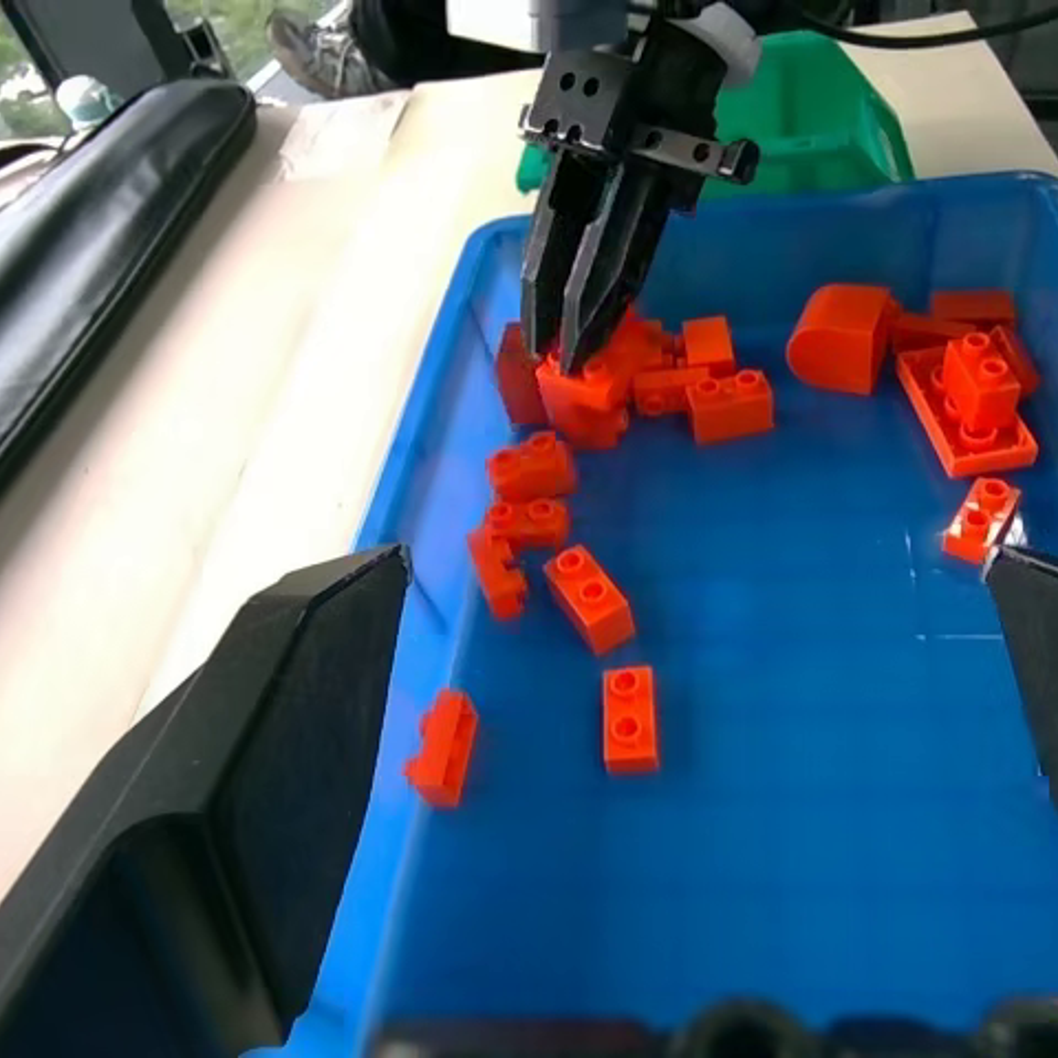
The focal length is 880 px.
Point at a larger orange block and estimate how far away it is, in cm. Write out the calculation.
Pixel: (594, 605)
Opposite edges: (558, 554), (621, 641)
Size in the image = √((621 - 558)² + (641 - 554)²) = 107 px
True size ≈ 3.4 cm
Depth = focal length × true size / size in the image = 880 × 3.4 / 107 = 28.0 cm
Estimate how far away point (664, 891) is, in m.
0.228
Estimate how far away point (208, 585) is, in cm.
32.4
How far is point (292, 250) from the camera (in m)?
0.483
